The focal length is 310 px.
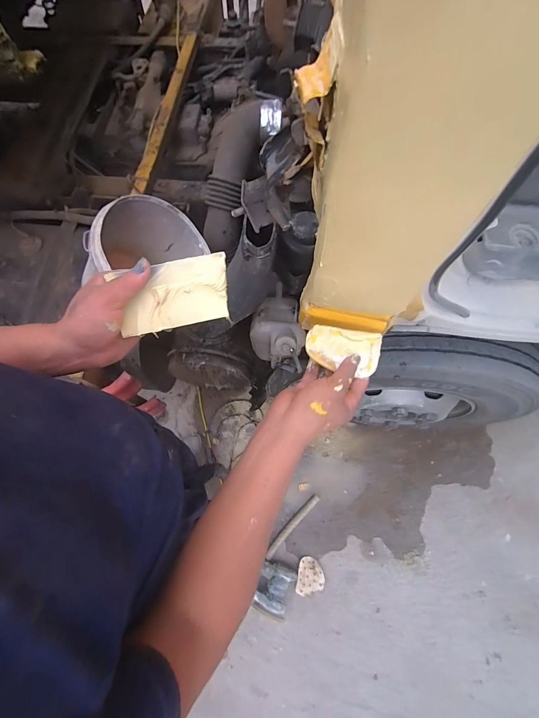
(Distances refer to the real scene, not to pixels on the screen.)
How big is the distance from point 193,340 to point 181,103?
1.018 m

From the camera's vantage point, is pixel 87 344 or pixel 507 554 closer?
pixel 87 344

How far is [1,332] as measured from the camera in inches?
13.41

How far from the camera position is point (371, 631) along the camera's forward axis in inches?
45.05

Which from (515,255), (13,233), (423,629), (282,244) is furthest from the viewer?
(423,629)

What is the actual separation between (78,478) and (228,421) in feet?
3.962

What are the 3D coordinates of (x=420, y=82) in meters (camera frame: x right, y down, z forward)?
(0.093, -0.170, 0.209)

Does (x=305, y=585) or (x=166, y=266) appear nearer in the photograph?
(x=166, y=266)

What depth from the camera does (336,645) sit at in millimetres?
1119

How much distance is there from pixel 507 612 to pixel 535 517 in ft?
1.324

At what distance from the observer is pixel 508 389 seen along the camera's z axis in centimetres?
80.0

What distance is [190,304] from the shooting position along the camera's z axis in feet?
1.229

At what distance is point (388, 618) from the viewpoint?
3.811 ft

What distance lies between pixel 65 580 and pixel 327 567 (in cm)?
130.9

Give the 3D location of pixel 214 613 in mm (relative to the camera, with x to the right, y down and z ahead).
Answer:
(-57, 264, 299)

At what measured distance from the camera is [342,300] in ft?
1.423

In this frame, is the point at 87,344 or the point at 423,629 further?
the point at 423,629

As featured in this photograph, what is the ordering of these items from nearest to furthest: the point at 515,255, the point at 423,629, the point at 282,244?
the point at 515,255 < the point at 282,244 < the point at 423,629

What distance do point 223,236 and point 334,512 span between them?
1.151m

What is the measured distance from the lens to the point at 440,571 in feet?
4.019

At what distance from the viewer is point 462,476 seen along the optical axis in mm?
1371

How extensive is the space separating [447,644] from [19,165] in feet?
7.906

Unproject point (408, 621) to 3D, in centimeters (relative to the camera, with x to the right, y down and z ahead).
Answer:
(54.7, 104.1, 116.3)
